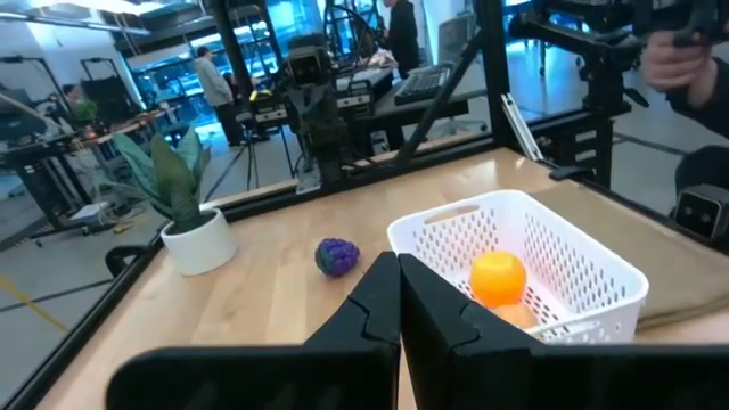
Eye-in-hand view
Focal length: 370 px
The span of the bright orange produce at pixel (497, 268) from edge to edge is 5 cm.
